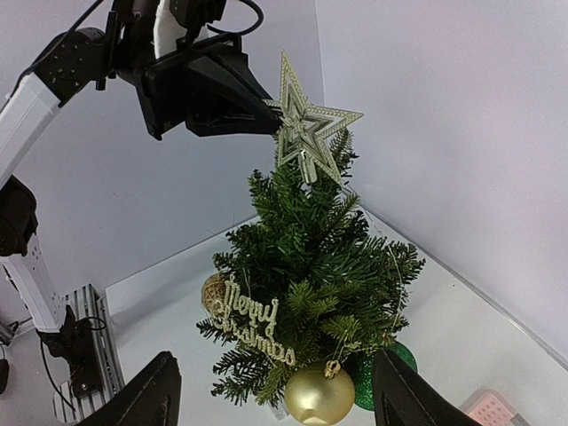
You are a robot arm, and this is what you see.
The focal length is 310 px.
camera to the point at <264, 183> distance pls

313 mm.

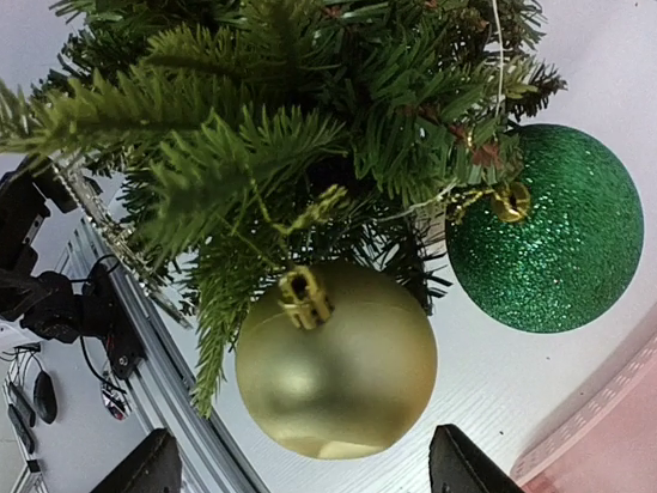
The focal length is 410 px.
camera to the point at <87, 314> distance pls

514 mm.

